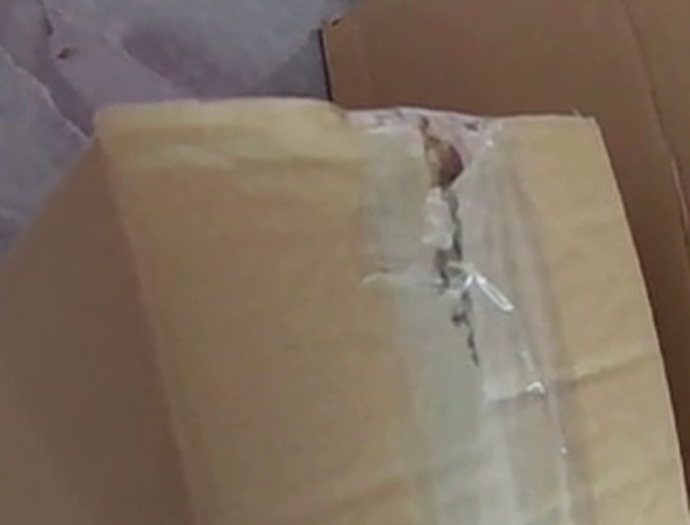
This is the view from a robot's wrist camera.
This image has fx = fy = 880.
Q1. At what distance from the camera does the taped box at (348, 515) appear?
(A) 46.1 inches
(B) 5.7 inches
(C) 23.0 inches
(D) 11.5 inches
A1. (B) 5.7 inches

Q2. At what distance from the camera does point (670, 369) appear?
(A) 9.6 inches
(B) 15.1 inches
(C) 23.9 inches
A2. (A) 9.6 inches

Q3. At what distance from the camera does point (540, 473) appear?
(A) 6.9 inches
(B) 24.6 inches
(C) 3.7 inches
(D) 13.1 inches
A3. (A) 6.9 inches

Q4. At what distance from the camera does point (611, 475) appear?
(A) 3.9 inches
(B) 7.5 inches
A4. (B) 7.5 inches

